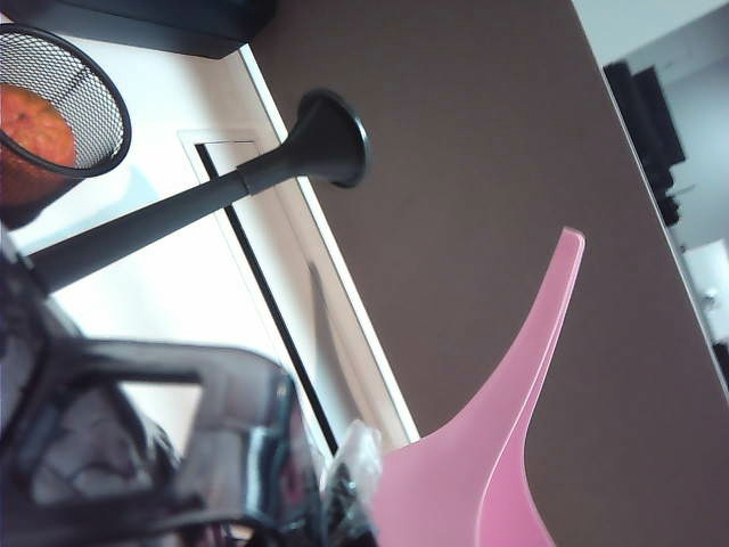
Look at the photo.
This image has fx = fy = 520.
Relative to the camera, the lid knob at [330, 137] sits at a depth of 262 mm.
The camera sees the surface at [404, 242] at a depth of 577 mm.
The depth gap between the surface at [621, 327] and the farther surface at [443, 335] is 98 mm.
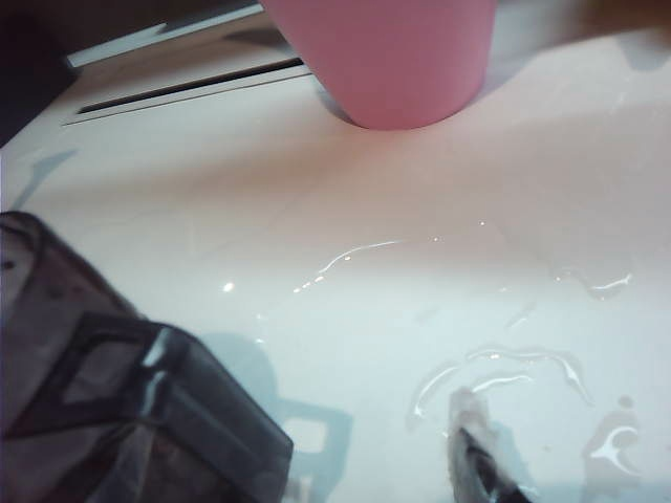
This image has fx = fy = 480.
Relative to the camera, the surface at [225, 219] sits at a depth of 265 mm.
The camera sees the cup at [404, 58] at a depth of 217 mm.
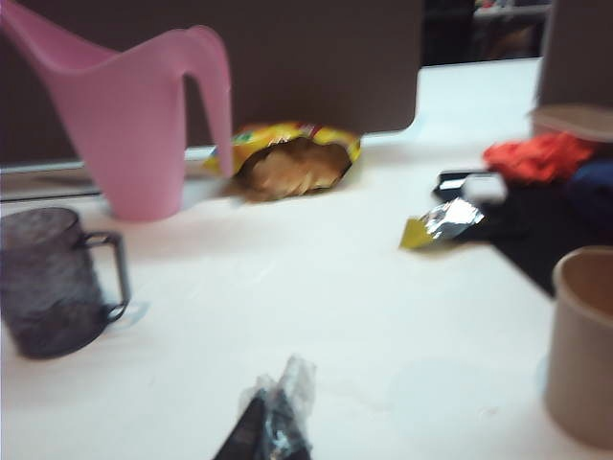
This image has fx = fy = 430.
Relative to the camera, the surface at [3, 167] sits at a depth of 754 mm.
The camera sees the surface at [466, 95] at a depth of 1029 mm.
